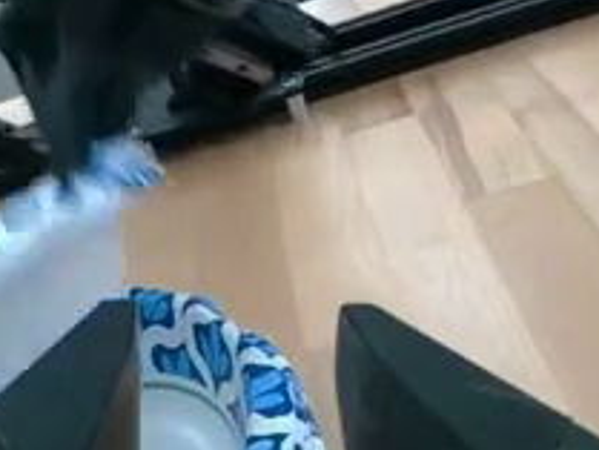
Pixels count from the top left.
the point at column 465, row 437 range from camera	7.6 cm
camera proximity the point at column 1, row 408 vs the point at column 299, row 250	The point at column 1, row 408
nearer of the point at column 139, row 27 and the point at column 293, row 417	The point at column 293, row 417
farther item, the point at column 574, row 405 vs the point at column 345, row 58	The point at column 345, row 58
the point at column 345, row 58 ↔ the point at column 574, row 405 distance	33.7 cm
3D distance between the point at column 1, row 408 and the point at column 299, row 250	43.3 cm
